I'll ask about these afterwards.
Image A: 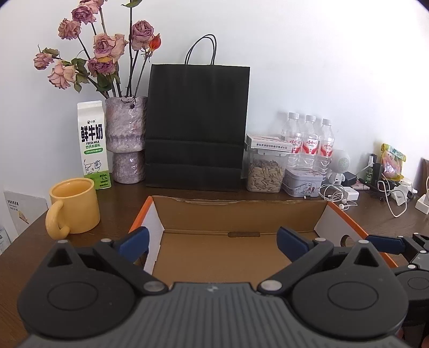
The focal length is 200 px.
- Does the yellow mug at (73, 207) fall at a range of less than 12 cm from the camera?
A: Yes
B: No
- B
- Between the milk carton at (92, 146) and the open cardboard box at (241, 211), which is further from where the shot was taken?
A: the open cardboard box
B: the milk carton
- B
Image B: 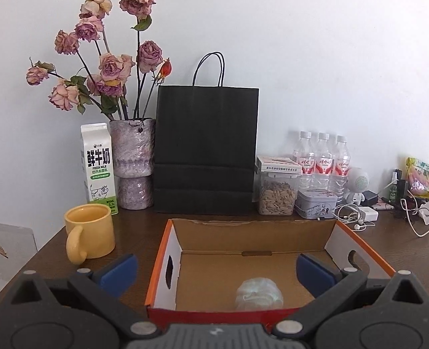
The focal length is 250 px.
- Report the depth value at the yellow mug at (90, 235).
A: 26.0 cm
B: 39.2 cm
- B
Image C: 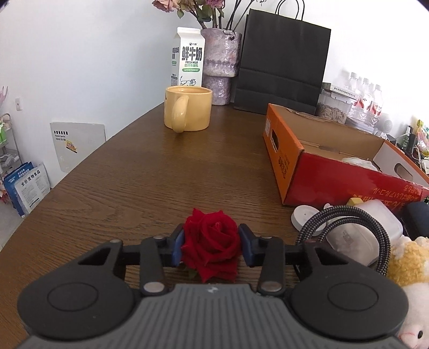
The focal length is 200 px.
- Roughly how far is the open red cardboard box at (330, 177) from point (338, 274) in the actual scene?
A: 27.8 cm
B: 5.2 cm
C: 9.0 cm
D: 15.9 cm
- D
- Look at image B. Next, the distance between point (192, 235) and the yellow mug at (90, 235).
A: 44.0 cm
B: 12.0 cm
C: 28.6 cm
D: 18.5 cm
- D
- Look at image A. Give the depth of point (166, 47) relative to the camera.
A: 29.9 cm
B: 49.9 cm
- B
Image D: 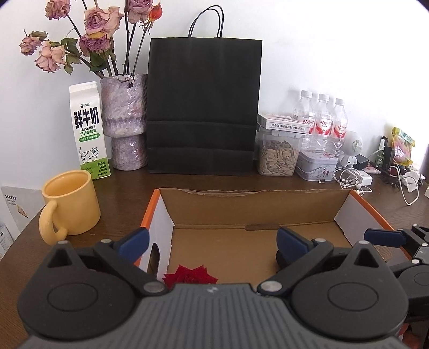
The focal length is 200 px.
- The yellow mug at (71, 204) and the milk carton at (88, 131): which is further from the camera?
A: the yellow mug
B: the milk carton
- B
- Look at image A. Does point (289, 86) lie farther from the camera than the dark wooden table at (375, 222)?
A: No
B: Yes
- B
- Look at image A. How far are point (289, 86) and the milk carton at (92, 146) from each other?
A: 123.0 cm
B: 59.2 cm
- B
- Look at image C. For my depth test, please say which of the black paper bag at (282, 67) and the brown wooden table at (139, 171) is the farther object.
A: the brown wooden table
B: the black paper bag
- B
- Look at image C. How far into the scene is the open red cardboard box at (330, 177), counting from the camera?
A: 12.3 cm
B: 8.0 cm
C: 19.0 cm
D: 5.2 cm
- C
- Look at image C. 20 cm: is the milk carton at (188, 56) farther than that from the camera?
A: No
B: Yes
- B
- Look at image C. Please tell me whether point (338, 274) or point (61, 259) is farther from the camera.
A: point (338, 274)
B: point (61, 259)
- B
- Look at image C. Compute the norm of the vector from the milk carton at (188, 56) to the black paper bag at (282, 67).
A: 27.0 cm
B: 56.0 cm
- A
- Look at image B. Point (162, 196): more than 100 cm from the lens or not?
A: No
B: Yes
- A
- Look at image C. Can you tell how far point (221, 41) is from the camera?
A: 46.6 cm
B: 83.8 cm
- A
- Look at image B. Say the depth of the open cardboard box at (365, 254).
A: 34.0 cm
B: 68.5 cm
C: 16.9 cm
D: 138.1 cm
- A
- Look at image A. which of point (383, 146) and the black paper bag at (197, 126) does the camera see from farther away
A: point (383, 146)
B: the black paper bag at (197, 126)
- A
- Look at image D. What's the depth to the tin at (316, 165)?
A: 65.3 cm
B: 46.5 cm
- B
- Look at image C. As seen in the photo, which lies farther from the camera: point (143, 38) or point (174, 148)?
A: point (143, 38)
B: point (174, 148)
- A
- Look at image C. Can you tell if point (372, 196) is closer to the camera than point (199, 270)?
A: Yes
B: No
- B
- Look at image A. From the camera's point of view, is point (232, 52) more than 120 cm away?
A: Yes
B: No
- B
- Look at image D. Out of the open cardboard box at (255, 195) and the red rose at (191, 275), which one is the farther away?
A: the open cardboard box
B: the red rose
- A
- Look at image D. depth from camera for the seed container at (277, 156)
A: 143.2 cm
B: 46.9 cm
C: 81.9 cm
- B
